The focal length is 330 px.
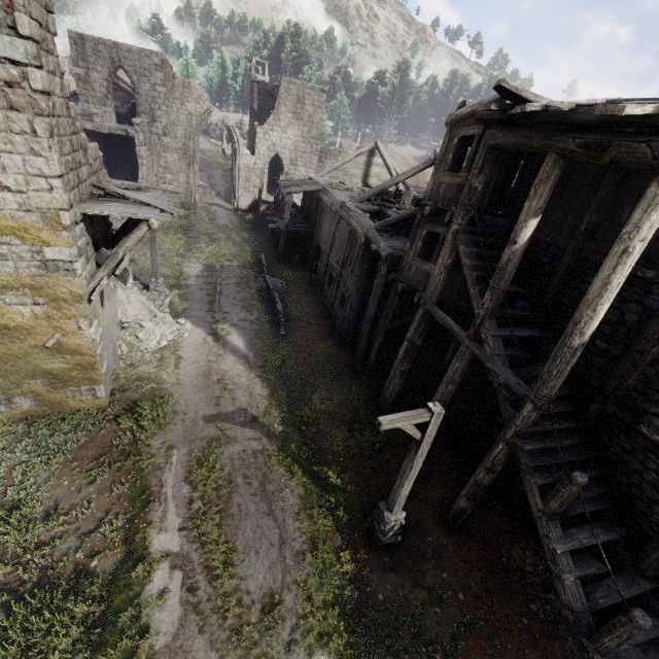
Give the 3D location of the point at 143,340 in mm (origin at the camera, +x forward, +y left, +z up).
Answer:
(14312, 8073, -470)

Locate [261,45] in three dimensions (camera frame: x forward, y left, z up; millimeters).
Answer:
(67000, 13923, 57683)

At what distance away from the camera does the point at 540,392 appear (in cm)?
721

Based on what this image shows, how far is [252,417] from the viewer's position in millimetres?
11883

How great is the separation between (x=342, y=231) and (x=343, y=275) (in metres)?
2.59

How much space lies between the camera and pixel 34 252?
837cm

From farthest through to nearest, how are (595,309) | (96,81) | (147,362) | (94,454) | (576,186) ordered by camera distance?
(96,81) > (147,362) > (94,454) > (576,186) > (595,309)

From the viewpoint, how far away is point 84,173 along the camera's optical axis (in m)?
10.0

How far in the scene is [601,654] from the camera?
6.07m

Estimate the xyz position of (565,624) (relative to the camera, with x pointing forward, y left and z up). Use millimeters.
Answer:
(8000, -5738, -7162)

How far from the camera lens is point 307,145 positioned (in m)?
31.2

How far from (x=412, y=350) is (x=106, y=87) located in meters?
30.1

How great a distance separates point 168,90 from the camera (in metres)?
26.0

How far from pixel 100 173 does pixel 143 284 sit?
667 cm

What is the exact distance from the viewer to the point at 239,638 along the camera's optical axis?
22.5ft

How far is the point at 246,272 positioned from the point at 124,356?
9.94m

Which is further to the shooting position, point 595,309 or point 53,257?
point 53,257

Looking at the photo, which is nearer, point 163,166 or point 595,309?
point 595,309

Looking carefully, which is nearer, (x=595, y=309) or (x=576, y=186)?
(x=595, y=309)

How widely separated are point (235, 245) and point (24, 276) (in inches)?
640

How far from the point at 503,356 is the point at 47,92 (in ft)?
40.3

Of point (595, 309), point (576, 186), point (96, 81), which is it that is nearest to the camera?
point (595, 309)

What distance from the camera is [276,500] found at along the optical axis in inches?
373
